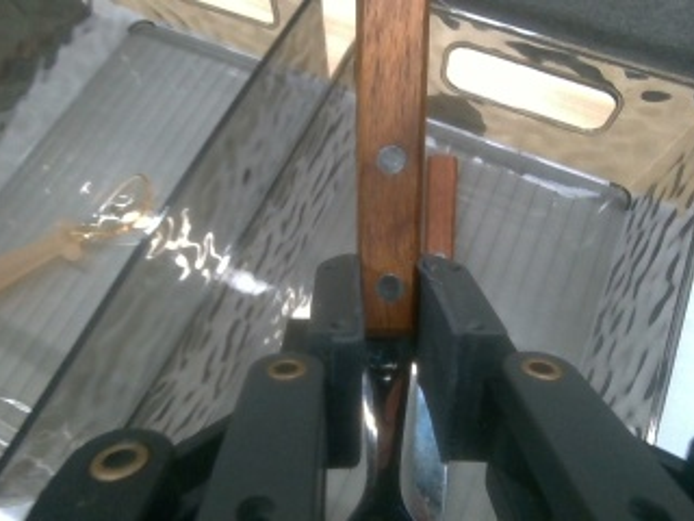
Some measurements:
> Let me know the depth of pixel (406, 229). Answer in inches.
Pixel (406, 229) sits about 3.4 inches away.
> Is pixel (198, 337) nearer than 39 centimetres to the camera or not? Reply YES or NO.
YES
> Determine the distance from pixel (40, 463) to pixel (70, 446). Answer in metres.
Best guess: 0.014 metres.
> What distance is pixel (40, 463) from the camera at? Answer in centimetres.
About 16.8 centimetres from the camera.
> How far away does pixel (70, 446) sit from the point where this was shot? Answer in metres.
Pixel (70, 446) sits about 0.181 metres away.
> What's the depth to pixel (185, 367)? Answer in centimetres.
The depth is 17.4 centimetres.
